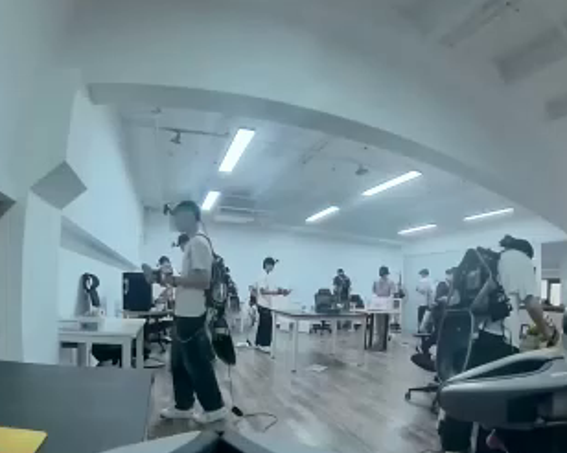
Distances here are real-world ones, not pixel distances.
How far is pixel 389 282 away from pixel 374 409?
3062 mm

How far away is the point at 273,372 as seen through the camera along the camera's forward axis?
10.441ft

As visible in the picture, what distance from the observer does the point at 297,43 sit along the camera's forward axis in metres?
1.827

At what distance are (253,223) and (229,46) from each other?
143.31 inches

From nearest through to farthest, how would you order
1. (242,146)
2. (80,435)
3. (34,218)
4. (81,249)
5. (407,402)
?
1. (80,435)
2. (34,218)
3. (81,249)
4. (407,402)
5. (242,146)

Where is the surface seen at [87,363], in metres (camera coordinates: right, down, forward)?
(-1.691, 1.150, 1.811)

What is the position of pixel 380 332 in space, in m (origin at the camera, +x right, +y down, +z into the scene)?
(1.842, 1.857, 4.899)

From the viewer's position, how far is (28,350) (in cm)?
81.7

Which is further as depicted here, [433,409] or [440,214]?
[440,214]

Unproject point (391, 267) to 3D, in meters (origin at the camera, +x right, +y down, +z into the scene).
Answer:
(2.296, 0.808, 5.916)

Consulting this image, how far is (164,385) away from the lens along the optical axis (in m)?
2.309

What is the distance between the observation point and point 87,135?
1.315 m

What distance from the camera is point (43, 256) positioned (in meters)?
1.057

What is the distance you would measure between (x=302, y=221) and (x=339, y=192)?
0.859 meters

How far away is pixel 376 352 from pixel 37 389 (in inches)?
200.36

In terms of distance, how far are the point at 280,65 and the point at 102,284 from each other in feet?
9.751

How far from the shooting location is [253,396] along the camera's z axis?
7.720ft

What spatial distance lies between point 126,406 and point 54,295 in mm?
1094

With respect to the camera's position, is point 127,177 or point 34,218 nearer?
point 34,218

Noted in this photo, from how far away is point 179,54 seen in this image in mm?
1488

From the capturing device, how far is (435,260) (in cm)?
551.5

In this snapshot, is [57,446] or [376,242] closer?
[57,446]

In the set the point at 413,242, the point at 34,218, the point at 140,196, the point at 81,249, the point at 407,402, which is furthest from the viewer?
the point at 413,242
